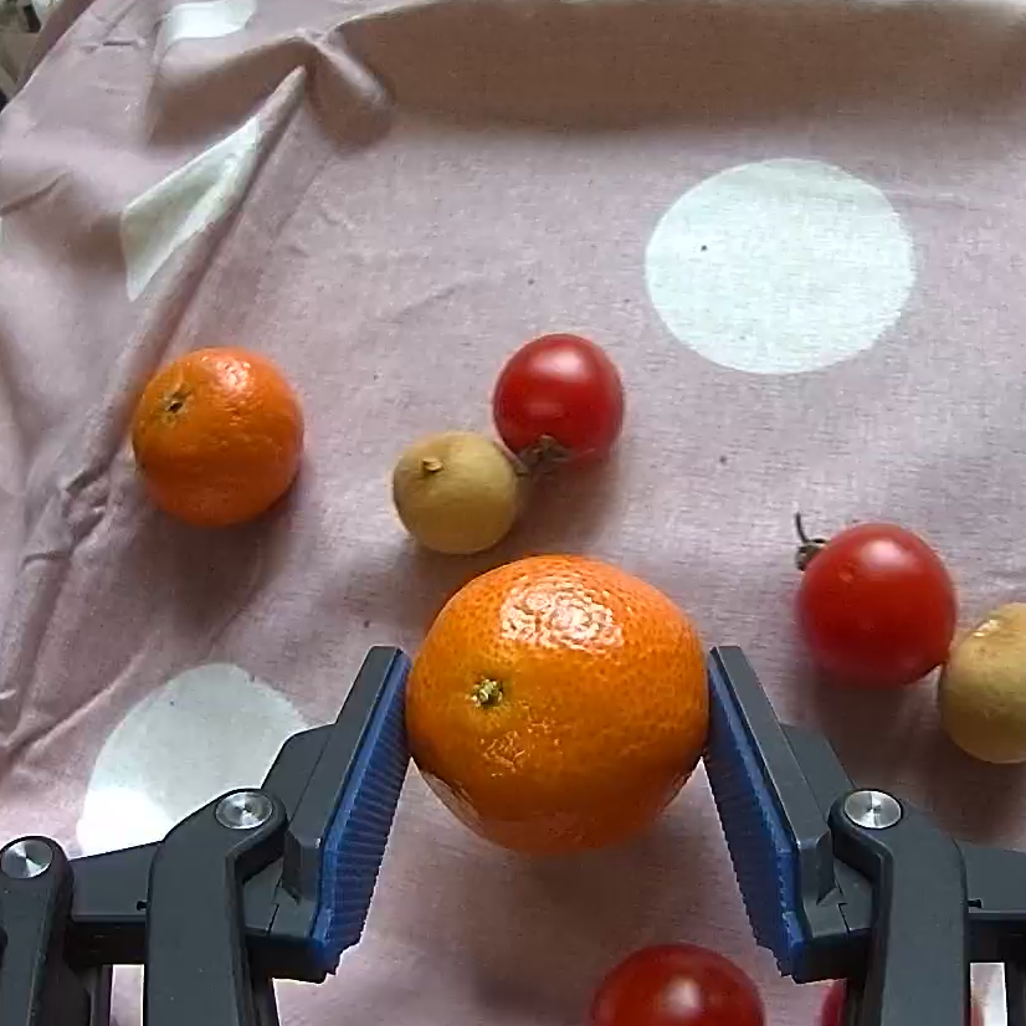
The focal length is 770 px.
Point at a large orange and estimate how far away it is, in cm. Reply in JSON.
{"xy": [559, 678], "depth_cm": 9.7}
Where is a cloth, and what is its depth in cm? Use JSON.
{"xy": [904, 34], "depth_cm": 17.9}
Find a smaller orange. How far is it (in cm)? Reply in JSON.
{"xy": [214, 431], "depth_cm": 15.9}
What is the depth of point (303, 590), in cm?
17.0
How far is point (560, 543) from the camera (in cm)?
16.2
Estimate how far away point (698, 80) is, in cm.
20.3
